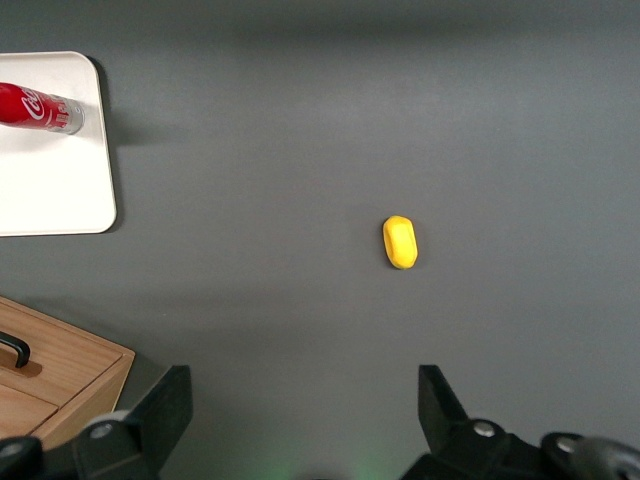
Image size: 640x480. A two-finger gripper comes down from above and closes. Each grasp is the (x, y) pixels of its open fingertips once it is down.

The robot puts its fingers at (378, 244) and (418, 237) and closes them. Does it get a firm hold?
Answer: Yes

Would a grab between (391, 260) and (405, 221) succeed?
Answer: No

